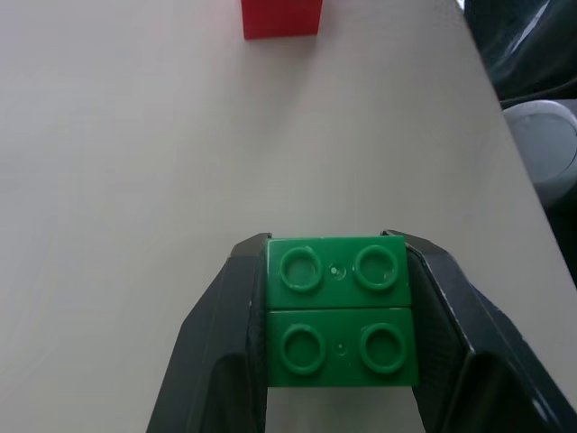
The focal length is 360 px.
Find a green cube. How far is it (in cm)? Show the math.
Position in the image: (342, 311)
Endpoints: (343, 309), (343, 386)
Apparent size = 386 - 309 = 77 px
Actual size ~ 1.6 cm
Distance from the camera = focal length * actual size / apparent size = 360 * 1.6 / 77 = 7.5 cm
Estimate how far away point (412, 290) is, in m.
0.076
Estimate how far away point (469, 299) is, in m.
0.066
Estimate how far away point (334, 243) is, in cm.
8.0
